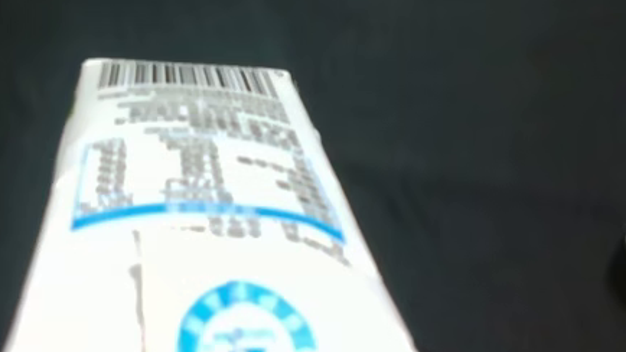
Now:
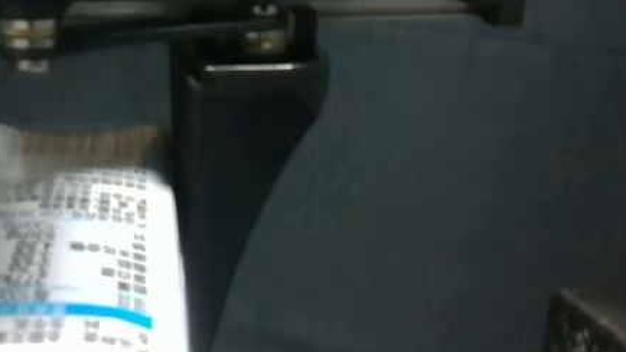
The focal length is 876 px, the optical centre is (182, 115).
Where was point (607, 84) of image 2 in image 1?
out of view
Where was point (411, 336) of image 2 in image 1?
[477, 151]
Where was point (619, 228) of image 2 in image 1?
out of view
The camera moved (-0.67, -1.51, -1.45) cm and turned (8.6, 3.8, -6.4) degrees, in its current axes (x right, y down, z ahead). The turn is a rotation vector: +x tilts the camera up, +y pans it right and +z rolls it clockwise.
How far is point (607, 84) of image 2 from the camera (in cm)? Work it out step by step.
Match in image 1: out of view, so can't triangulate
Depth ≈ 46.5 cm
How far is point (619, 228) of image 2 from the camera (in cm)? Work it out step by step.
Match in image 1: out of view, so can't triangulate
Depth ≈ 45.8 cm
